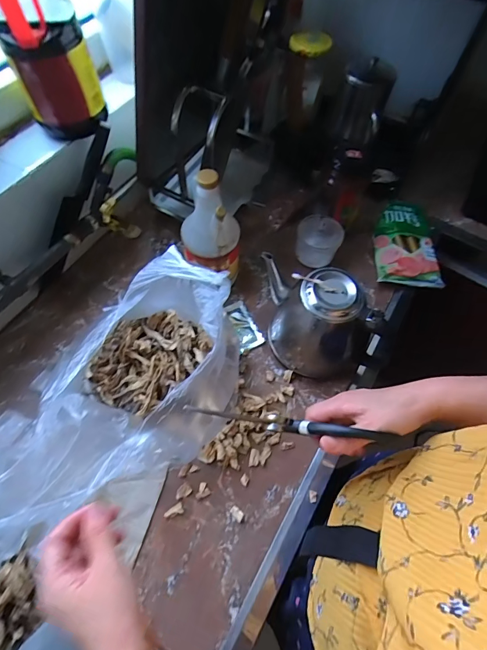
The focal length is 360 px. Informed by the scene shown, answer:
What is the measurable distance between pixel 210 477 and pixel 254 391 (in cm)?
13.7

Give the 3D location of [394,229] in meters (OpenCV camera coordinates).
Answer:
(0.285, -0.179, 0.673)

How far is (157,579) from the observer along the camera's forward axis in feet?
1.415

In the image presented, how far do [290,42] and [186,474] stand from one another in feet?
2.608

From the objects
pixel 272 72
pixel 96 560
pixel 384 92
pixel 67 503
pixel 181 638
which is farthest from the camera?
pixel 384 92

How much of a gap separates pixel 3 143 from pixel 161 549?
61.8 centimetres

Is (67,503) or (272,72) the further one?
(272,72)

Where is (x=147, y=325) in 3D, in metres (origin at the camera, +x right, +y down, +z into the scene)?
(-0.147, 0.001, 0.550)

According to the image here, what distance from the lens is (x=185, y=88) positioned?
521mm

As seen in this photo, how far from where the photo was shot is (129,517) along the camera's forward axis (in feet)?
1.488

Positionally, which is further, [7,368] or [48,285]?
[48,285]

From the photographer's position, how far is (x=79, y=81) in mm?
491

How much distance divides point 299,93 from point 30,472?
2.473ft

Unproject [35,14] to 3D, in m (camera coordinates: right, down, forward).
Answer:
(-0.249, -0.371, 0.426)

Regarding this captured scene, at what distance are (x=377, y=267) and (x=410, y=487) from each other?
43.8cm

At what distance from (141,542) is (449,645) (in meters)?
0.365

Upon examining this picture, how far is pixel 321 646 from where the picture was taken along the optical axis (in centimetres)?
32.7

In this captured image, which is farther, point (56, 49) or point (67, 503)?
point (56, 49)

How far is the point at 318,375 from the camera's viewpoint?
556mm

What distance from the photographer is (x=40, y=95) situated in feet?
1.587

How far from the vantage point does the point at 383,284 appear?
63.8cm

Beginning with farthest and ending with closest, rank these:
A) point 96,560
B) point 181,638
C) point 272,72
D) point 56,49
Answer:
point 272,72 > point 56,49 > point 181,638 > point 96,560

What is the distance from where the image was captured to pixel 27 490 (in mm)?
380
